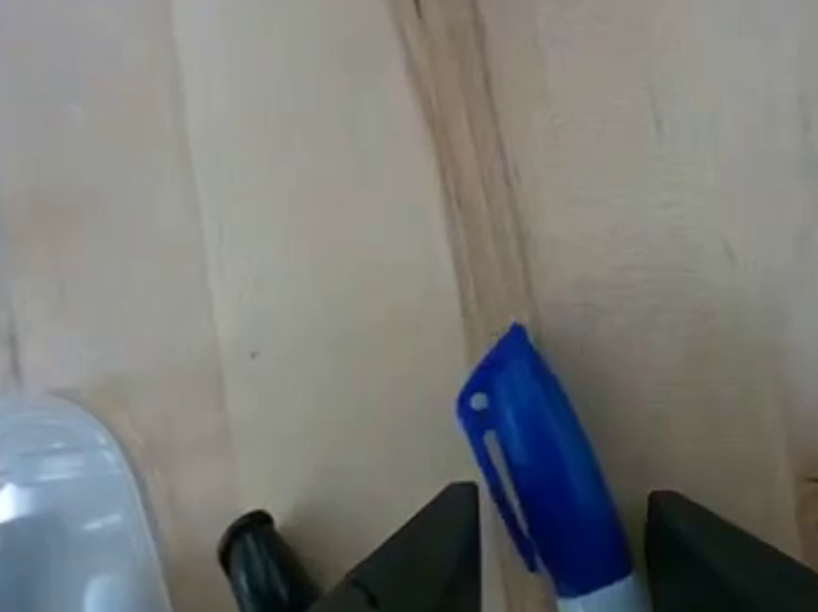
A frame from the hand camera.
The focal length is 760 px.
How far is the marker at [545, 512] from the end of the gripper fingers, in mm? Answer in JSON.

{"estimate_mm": 10}

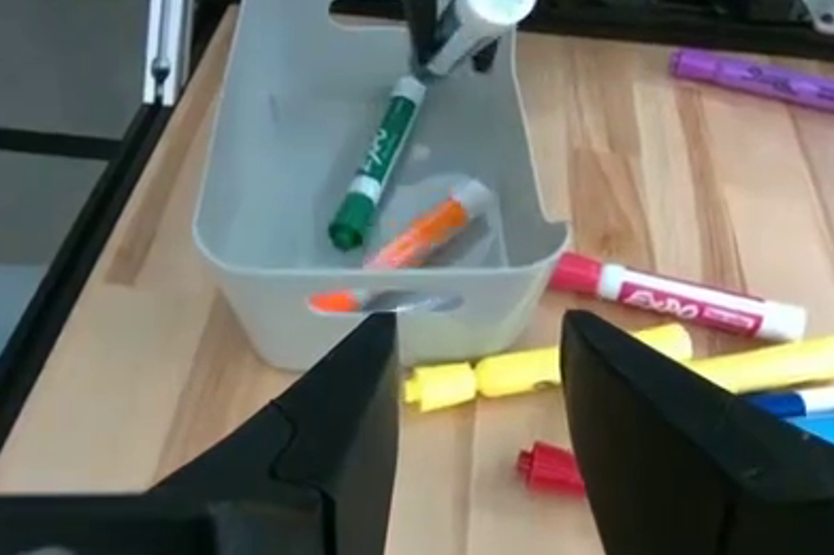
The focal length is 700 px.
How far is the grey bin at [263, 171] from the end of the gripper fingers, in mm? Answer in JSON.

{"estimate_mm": 271}

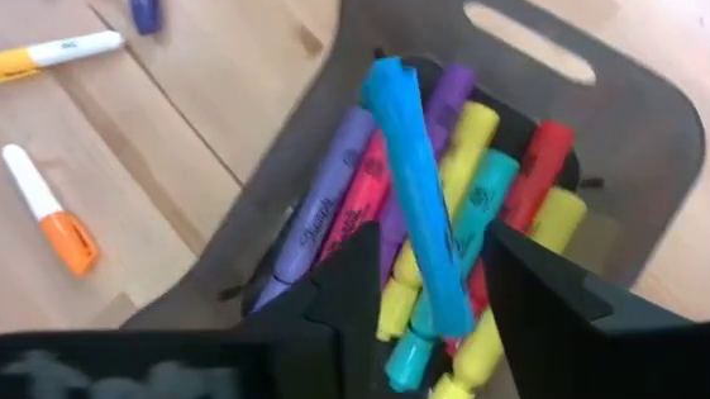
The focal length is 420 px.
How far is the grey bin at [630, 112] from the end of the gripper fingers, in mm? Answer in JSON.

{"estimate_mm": 102}

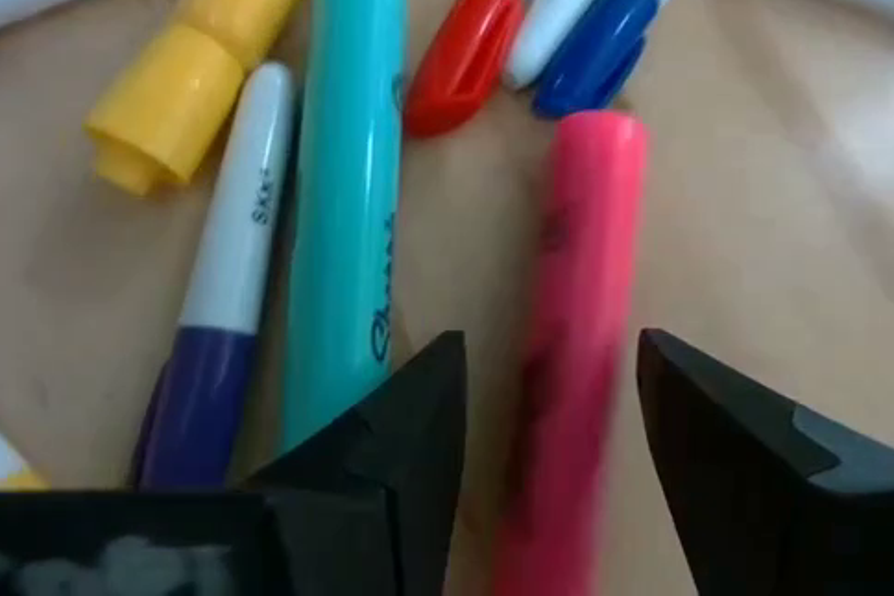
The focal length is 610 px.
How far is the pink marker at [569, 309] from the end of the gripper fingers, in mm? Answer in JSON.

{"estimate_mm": 12}

